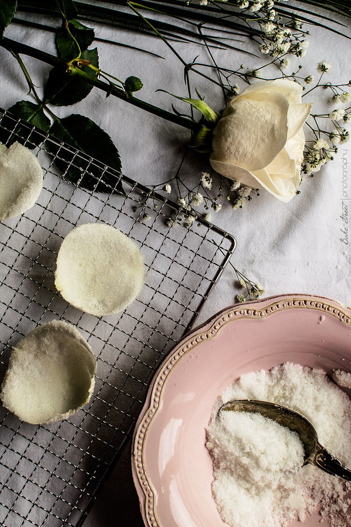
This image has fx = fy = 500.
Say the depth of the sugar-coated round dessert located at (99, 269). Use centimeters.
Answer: About 25.6 cm from the camera.
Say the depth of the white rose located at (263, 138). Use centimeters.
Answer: About 23.5 cm from the camera.
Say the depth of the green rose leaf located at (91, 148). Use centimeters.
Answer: About 26.3 cm from the camera.
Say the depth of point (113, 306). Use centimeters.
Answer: About 25.2 cm from the camera.
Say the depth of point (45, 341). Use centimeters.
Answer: About 25.0 cm from the camera.
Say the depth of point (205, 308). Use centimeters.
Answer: About 27.5 cm from the camera.
